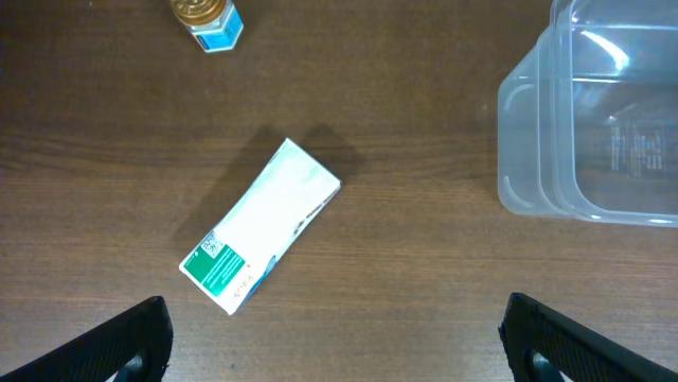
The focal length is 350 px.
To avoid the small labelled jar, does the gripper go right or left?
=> right
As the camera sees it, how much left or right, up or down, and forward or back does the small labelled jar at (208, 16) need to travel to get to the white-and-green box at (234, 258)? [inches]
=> 1.0 inches to the right / 6.8 inches down / 0.6 inches back
